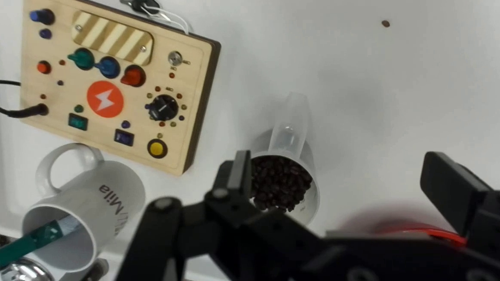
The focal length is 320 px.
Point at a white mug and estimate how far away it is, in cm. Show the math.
Position in the image: (102, 197)
Edges: (36, 171), (111, 238)
Apparent size = √((111 - 36)² + (238 - 171)²) = 101 px
Real size ≈ 10.0 cm
Depth = focal length · real size / apparent size = 320 · 10.0 / 101 = 31.7 cm
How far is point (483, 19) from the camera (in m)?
0.285
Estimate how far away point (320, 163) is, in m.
0.351
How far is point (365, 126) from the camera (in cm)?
33.0
